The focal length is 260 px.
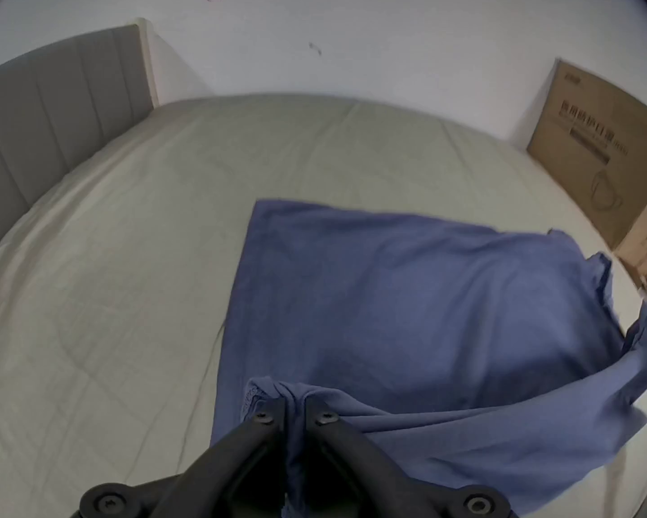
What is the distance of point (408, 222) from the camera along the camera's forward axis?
0.972ft

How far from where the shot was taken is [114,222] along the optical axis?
25.4cm

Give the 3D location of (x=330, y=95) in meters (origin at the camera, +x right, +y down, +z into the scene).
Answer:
(0.038, -0.571, 0.781)

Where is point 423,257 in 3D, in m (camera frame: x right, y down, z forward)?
(0.106, -0.003, 0.259)

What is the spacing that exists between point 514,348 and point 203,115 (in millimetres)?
772

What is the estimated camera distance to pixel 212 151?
1.281 feet

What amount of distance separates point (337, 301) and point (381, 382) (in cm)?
7.5

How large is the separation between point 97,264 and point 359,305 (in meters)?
0.28

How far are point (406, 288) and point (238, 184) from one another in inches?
9.59

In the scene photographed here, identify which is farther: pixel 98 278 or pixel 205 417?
pixel 98 278

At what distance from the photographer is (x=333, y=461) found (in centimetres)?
6.0

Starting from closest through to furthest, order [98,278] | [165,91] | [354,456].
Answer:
[354,456]
[98,278]
[165,91]

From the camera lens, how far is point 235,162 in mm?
363

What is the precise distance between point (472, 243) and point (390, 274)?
142 millimetres

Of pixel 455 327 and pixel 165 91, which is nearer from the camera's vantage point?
pixel 455 327

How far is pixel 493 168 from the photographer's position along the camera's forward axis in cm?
51.0

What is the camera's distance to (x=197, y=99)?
2.371ft

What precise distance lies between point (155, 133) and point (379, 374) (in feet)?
2.18

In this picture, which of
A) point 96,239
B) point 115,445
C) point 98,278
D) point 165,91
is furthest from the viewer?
point 165,91

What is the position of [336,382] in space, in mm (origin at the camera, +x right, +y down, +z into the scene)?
(11, 85, 162)

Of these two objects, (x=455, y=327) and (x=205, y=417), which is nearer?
(x=205, y=417)

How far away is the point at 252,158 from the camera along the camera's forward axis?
1.223 feet

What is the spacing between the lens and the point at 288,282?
8.54 inches
